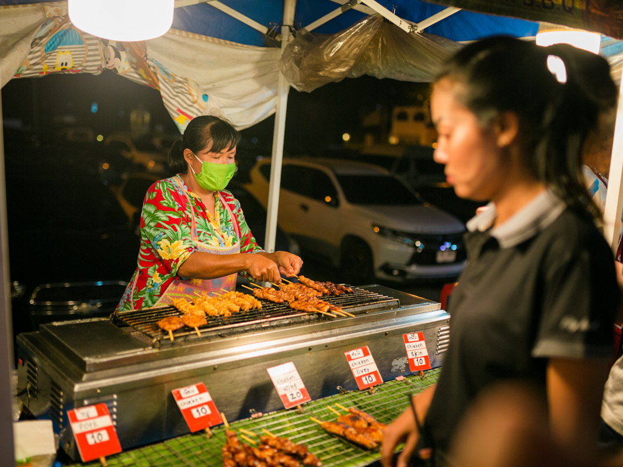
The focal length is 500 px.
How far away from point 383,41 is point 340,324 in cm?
319

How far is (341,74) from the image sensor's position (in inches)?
195

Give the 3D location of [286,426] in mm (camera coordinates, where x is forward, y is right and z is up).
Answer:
(2431, -121, -948)

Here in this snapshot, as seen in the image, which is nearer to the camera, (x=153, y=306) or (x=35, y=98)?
(x=153, y=306)

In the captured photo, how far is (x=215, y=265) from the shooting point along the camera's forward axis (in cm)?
322

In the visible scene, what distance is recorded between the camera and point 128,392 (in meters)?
2.10

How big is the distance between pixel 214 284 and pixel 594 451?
281cm

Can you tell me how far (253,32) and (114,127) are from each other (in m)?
27.8

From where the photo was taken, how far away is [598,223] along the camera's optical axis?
136 centimetres

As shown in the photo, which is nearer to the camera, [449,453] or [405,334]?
[449,453]

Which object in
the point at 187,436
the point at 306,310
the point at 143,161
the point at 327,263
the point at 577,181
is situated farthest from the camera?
the point at 143,161

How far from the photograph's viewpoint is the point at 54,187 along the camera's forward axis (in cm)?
1613

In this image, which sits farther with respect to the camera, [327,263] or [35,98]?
[35,98]

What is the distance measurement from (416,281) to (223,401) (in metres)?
9.73

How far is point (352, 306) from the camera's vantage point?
126 inches

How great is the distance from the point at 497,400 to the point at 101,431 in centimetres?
156

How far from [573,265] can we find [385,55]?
422 cm

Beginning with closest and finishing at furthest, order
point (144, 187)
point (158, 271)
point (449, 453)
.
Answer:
point (449, 453) < point (158, 271) < point (144, 187)

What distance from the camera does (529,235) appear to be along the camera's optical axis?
1287mm

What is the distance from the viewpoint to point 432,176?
52.6 feet

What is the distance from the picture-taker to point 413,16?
16.6 ft

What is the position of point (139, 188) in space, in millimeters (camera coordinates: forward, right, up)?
(15475, -5412, 1425)

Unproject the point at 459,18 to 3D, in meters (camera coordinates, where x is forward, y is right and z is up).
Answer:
(5.33, 1.57, 2.30)
